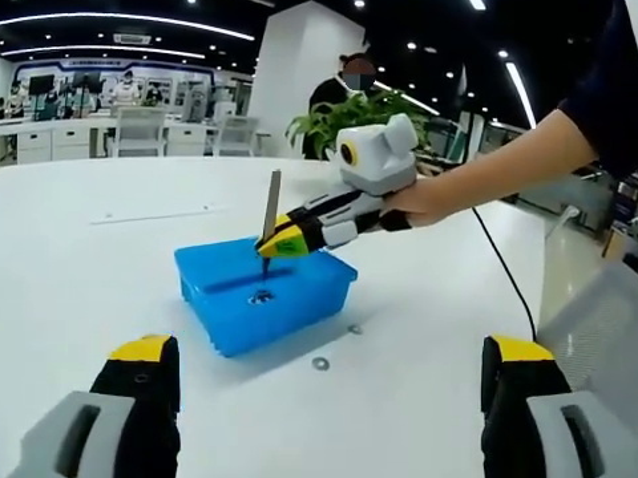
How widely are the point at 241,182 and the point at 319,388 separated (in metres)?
0.67

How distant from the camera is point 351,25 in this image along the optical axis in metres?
2.99

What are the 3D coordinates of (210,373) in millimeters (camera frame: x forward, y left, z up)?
(200, 88, -112)

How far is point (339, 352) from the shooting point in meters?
0.25

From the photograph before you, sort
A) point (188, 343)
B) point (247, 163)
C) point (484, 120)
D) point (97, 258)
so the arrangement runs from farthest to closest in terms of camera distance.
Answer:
point (484, 120) > point (247, 163) > point (97, 258) > point (188, 343)

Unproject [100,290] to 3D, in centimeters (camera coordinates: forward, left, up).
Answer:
(24.0, 24.3, -6.3)

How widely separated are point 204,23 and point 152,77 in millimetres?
1726

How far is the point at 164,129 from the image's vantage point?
2109mm

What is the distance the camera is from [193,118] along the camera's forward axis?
2885mm

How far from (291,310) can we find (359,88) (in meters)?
1.58

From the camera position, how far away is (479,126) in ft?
14.69

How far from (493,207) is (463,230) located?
0.72m

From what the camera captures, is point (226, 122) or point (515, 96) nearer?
point (226, 122)

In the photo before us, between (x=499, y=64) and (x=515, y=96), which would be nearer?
(x=499, y=64)

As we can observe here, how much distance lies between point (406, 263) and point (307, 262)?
197mm

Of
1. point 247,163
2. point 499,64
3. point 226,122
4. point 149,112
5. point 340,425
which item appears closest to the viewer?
point 340,425

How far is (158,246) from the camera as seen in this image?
0.36 m

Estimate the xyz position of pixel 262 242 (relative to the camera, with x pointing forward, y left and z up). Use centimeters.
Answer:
(28.2, 5.7, -0.4)

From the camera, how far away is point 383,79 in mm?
4606

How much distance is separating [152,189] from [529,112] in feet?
18.81

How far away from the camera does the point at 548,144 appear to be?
0.22 m

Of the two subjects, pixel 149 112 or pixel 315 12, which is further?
pixel 315 12

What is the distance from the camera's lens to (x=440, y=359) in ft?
0.84
